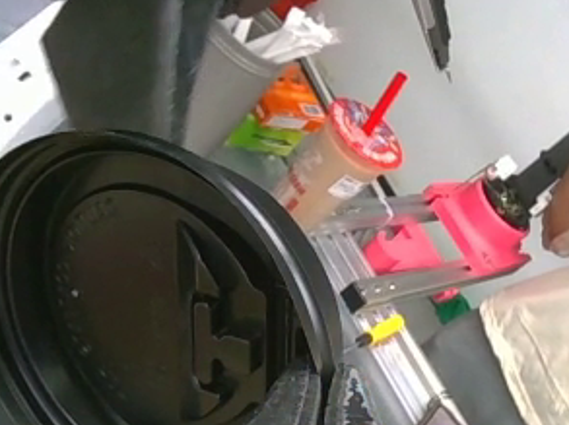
The range from the camera to the spot at (437, 398) is 850 mm.
Of the two, the lid at (133, 317) and the spot at (68, 35), the one nearest the camera is the lid at (133, 317).
The distance from the camera to the spot at (313, 146) is 737 mm.
In this image, the depth of the spot at (49, 389) is roughly 185 mm.
distance from the spot at (49, 389) to the lid at (133, 317) is roughly 32 mm
Of the spot at (70, 321) and the spot at (468, 129), the more distant from the viewpoint is the spot at (468, 129).
Looking through the camera, the spot at (26, 278) is about 178 mm away.
